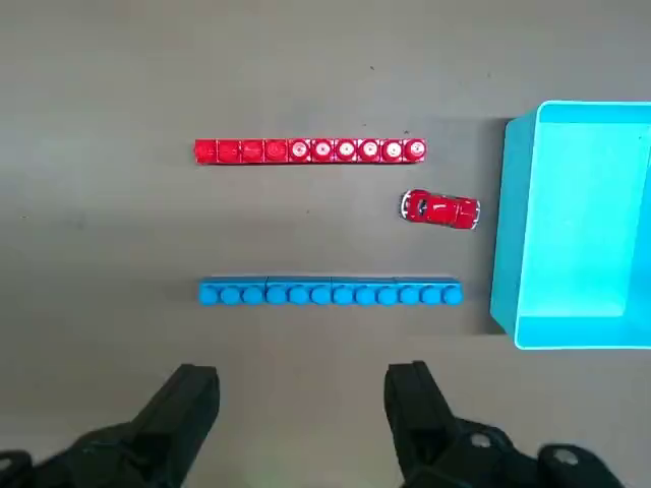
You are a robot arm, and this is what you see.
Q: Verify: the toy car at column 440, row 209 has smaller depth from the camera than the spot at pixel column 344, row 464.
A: yes
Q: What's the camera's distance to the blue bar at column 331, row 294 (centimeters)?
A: ~57.2 cm
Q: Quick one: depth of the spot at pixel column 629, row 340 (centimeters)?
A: ~55.6 cm
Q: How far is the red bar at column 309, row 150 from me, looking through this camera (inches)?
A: ~20.8 in
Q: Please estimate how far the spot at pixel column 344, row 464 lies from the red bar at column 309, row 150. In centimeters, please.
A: ~51.7 cm
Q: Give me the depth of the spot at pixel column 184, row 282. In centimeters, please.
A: ~59.7 cm
